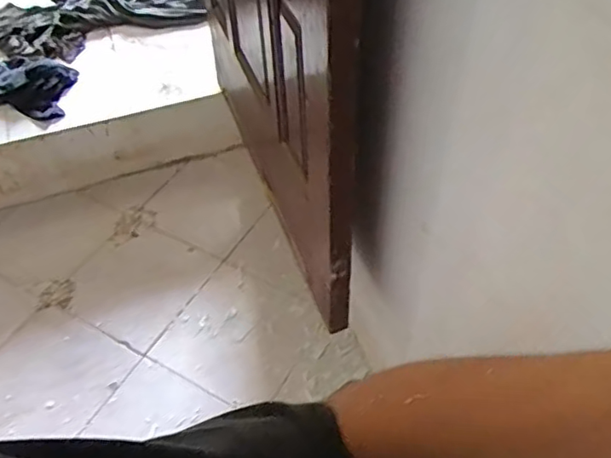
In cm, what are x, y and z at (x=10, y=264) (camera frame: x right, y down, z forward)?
(-76.9, 9.3, 156.7)

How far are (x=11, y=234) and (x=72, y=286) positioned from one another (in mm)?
280

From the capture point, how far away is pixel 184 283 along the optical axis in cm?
147.0

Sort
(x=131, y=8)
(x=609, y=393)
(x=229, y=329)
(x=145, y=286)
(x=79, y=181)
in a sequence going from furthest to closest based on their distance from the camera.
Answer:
(x=131, y=8) > (x=79, y=181) > (x=145, y=286) > (x=229, y=329) > (x=609, y=393)

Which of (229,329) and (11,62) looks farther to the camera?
(11,62)

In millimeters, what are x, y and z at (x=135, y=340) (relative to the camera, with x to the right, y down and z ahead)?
(-383, 254, 1346)

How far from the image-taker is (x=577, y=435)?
23.2 centimetres

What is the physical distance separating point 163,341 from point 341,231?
2.143 ft

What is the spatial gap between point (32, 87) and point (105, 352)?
0.77 metres

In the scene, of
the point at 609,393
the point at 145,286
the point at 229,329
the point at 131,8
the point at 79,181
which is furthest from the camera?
the point at 131,8

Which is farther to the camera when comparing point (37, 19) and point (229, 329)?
point (37, 19)

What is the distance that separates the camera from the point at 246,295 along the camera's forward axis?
1.41m

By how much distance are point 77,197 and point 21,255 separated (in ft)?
0.71

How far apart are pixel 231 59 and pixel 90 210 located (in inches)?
22.62

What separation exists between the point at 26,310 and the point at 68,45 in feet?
2.67

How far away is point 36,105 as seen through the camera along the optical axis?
1.56 metres

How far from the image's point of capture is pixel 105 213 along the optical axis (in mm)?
1603

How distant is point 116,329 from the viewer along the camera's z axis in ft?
4.50

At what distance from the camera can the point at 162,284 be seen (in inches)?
58.24

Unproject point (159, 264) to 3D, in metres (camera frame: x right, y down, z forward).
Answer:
(-0.372, 0.091, 1.521)

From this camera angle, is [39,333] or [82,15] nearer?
[39,333]

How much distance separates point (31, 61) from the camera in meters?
1.72

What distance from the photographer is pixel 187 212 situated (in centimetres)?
166.0
